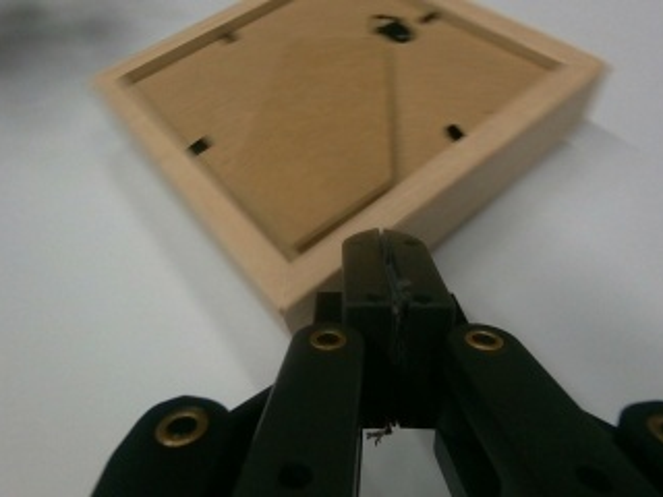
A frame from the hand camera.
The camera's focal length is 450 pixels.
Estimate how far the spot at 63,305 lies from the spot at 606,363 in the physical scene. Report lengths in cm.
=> Approximately 15.6 cm.
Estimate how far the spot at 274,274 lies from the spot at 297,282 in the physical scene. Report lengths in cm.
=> Approximately 0.6 cm.
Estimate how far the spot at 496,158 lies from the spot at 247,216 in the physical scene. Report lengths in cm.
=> Approximately 7.2 cm.
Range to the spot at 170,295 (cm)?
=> Looks like 13.8 cm.
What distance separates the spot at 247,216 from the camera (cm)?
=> 11.5 cm or so.
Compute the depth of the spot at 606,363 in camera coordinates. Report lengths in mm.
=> 113 mm, roughly.
